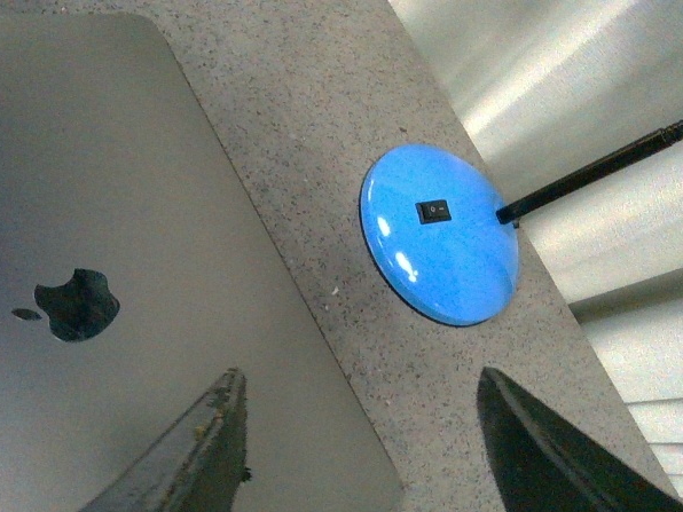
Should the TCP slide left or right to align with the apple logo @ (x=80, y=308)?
Left
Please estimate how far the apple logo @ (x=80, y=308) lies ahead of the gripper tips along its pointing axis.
87 mm
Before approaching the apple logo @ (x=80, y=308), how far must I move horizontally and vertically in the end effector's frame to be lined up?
Left by 110 mm / down by 39 mm
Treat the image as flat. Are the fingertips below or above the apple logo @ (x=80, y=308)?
Below
